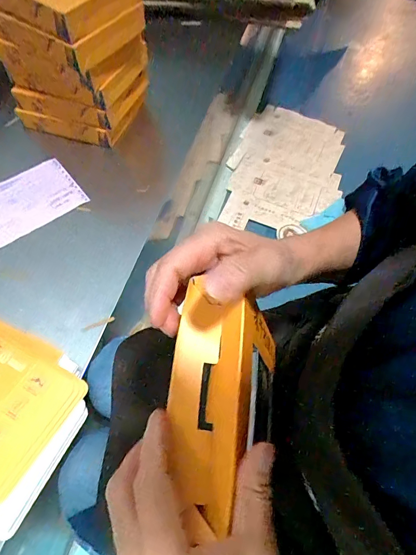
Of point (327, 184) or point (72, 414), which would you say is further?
point (327, 184)

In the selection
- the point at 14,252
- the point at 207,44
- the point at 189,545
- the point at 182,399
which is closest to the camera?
the point at 189,545

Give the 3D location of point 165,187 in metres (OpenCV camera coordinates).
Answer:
(-0.122, -0.256, 1.030)

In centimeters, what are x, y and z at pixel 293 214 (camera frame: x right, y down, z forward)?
(26.4, -19.2, 109.2)

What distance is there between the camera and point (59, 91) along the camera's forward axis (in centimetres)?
62.4

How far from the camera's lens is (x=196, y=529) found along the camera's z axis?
0.180 meters

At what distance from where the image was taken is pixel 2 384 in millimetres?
441

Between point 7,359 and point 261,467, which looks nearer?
point 261,467

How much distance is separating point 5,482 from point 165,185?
2.659 ft

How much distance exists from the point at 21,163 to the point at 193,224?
1.572 feet

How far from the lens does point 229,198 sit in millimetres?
1090

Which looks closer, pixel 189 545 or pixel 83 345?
pixel 189 545

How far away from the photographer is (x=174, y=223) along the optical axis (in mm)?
1084

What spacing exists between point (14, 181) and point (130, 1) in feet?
1.136

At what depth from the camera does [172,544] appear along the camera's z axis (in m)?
0.170

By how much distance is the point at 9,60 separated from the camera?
2.025 ft

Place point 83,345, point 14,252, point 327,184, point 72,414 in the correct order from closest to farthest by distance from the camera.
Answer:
point 72,414 → point 83,345 → point 14,252 → point 327,184

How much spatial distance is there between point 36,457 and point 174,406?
29.4 centimetres

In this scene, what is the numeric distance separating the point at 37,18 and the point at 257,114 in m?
0.777

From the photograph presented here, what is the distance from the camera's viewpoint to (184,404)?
0.221 meters

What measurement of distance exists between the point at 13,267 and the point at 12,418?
23.9 centimetres

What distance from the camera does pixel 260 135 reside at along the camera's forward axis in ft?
3.974

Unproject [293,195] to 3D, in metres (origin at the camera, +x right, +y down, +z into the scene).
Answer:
(0.285, -0.269, 1.180)
